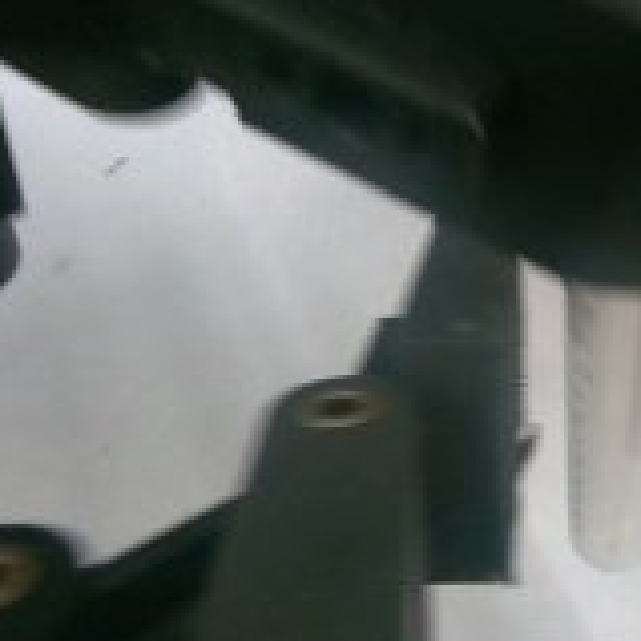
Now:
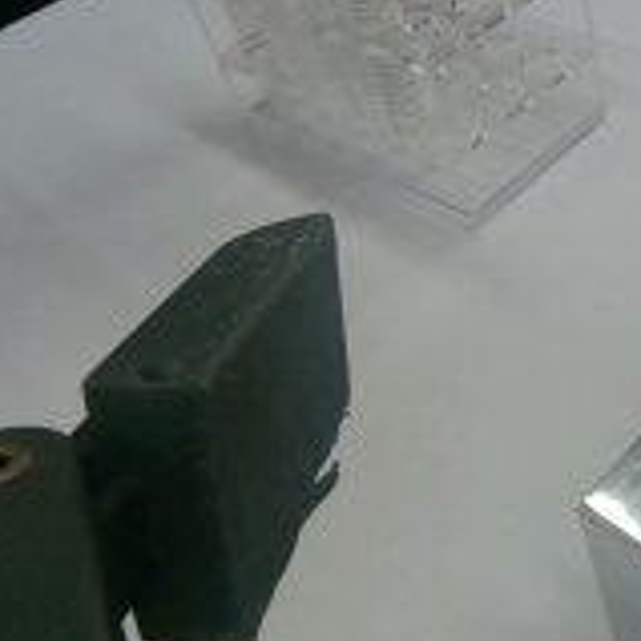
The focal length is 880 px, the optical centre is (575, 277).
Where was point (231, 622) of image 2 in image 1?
on the gripper
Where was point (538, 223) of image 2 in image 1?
out of view
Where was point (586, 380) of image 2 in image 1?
out of view
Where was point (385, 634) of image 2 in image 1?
out of view
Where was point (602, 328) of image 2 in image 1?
out of view
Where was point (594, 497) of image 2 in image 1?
out of view
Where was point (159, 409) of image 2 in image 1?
on the gripper
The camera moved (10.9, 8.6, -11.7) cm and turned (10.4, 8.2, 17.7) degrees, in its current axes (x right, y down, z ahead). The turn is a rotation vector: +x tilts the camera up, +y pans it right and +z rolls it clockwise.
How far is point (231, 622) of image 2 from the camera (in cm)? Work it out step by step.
Same point in image 1: it moves with the camera, so can't triangulate
Estimated depth ~ 7.4 cm
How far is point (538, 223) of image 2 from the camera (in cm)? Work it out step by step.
Same point in image 1: out of view, so can't triangulate
Estimated depth ~ 32.5 cm
